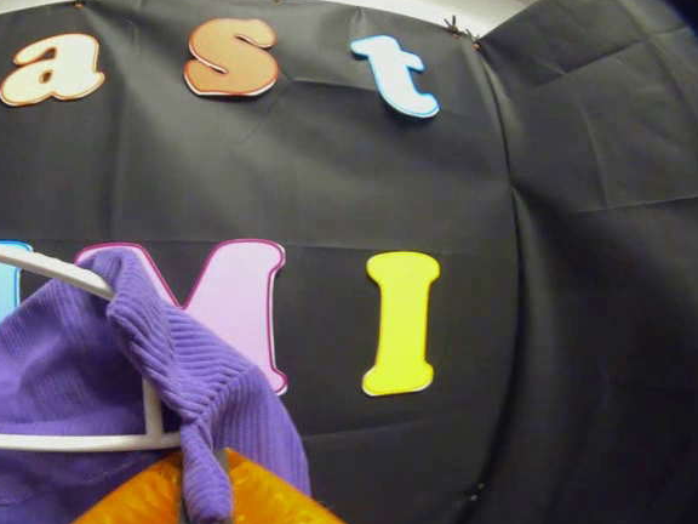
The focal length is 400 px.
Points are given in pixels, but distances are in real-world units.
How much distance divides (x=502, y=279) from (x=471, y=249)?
12.2cm

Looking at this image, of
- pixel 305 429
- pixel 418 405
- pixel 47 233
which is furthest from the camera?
pixel 418 405

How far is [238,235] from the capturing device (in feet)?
2.076

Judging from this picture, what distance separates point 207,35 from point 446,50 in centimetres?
68.0

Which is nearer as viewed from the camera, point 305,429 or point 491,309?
point 305,429

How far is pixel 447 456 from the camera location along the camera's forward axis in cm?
79.2

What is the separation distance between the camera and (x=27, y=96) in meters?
0.508

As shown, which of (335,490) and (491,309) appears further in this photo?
(491,309)

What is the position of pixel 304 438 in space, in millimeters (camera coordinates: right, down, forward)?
(-58, 365, 647)

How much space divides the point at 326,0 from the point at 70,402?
1.178 metres

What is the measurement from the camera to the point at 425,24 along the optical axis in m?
0.971

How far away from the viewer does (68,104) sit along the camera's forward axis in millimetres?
543

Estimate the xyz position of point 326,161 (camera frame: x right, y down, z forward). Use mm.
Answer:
(-34, -215, 725)

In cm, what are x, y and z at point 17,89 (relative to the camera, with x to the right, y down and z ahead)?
(-62.3, -43.4, 49.9)

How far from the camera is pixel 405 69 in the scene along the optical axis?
863mm

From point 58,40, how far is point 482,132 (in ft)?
3.434

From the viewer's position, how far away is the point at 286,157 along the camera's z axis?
695 mm

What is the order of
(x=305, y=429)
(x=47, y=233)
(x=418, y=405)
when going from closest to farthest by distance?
(x=47, y=233) → (x=305, y=429) → (x=418, y=405)

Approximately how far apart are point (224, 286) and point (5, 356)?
480mm

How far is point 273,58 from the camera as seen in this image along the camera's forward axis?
2.386 feet

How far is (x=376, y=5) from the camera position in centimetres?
95.1

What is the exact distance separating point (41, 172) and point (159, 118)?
0.821ft
